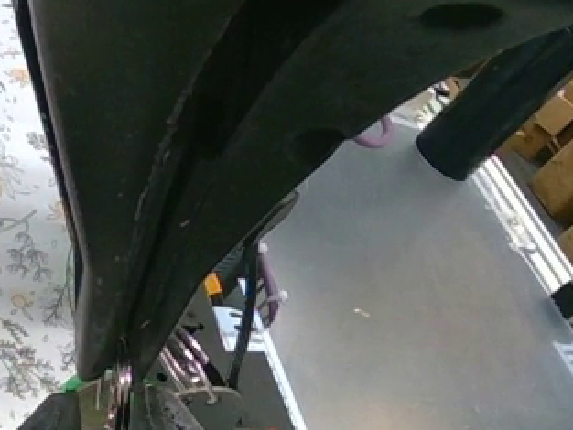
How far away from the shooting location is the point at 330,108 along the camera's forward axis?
100mm

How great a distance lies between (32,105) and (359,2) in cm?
53.5

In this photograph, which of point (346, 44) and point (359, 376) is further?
point (359, 376)

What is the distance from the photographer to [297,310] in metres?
0.583

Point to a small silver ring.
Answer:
(119, 394)

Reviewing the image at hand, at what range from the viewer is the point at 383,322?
634 millimetres

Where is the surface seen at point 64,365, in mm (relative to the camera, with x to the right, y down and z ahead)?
(-124, 84, 427)

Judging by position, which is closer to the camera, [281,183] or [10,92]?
[281,183]

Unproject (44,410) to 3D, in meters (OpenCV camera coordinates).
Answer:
(-0.037, 0.030, 0.115)

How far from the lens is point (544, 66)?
0.810 metres

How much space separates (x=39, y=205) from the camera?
505mm

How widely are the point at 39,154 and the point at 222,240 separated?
449 mm

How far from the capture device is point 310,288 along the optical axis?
2.001ft

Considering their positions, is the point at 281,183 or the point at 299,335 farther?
the point at 299,335

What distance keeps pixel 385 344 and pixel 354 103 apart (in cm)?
53.2

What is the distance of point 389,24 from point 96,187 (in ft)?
0.158

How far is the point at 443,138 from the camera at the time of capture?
0.871 meters

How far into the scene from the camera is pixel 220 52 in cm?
9.7
